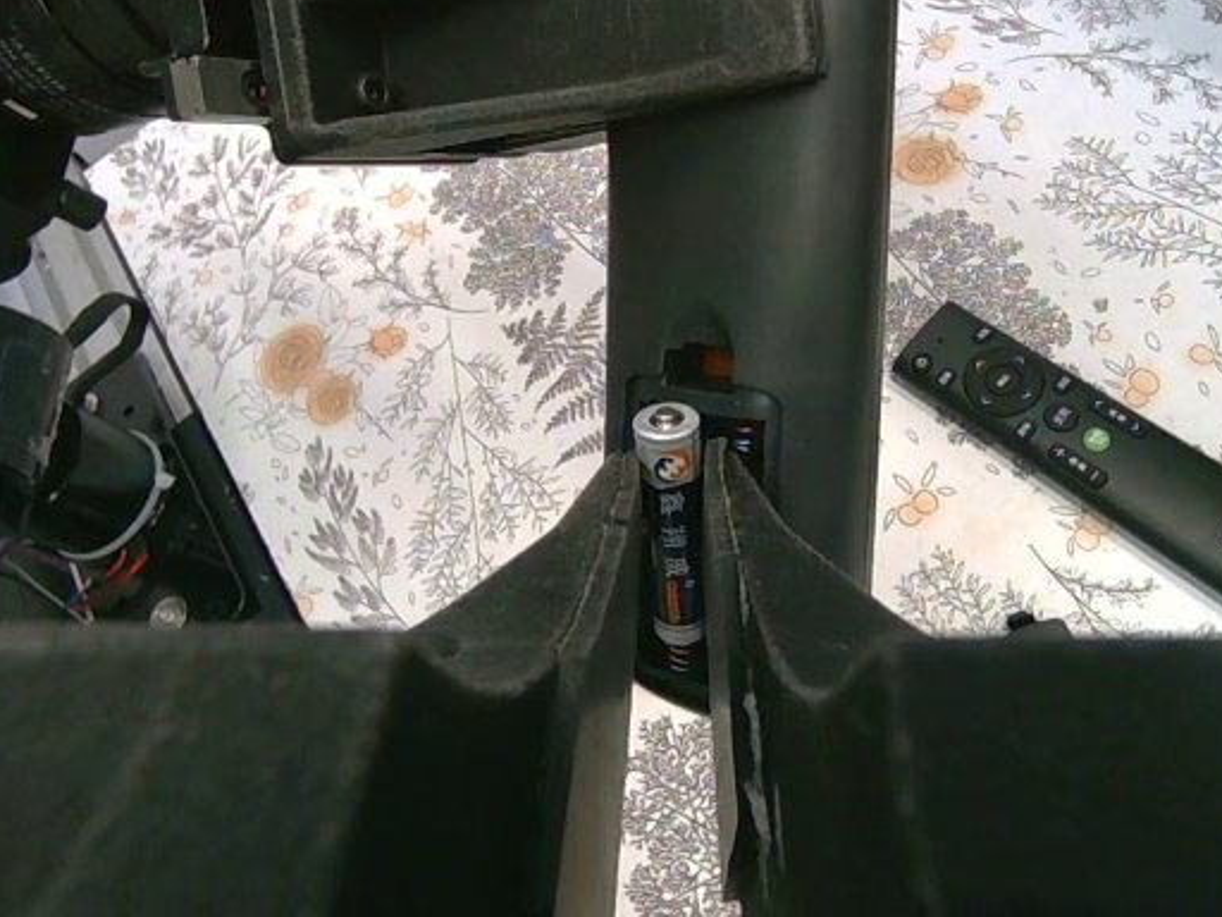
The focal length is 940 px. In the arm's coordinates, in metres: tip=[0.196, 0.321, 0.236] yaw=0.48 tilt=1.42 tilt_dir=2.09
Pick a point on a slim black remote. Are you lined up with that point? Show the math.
Slim black remote: at (1103, 450)
Where the gripper would land if lowered straight down: (672, 474)
Error right in the picture ≈ 0.098 m
Error up in the picture ≈ 0.083 m
Picture right, in the arm's axes = (cos(yaw), sin(yaw)) = (cos(0.48), sin(0.48)) = (0.887, 0.462)
Picture up, in the arm's axes = (-sin(yaw), cos(yaw)) = (-0.462, 0.887)
Move = error right × picture right + error up × picture up = 0.098 × (0.887, 0.462) + 0.083 × (-0.462, 0.887) = (0.049, 0.119) m
New position = tip + move = (0.196, 0.321) + (0.049, 0.119) = (0.245, 0.440) m
Length of the move = √(0.049² + 0.119²) = 0.129 m
Lined up (within 0.02 m)? 0.129 ≥ 0.02, so no
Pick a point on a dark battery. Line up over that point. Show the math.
Dark battery: at (671, 531)
Where the gripper would land if lowered straight down: (672, 474)
Error right in the picture ≈ 0.001 m
Error up in the picture ≈ -0.011 m
Picture right, in the arm's axes = (cos(yaw), sin(yaw)) = (cos(0.48), sin(0.48)) = (0.887, 0.462)
Picture up, in the arm's axes = (-sin(yaw), cos(yaw)) = (-0.462, 0.887)
Move = error right × picture right + error up × picture up = 0.001 × (0.887, 0.462) + (-0.011) × (-0.462, 0.887) = (0.006, -0.009) m
New position = tip + move = (0.196, 0.321) + (0.006, -0.009) = (0.202, 0.312) m
Length of the move = √(0.006² + (-0.009)²) = 0.011 m
Already lined up (within 0.02 m)? 0.011 < 0.02, so yes
